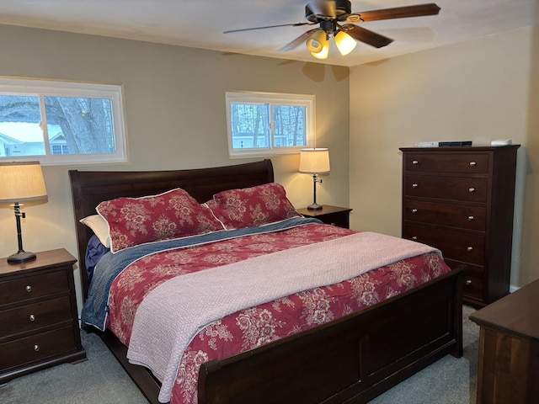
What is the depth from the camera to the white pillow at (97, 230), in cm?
296.3
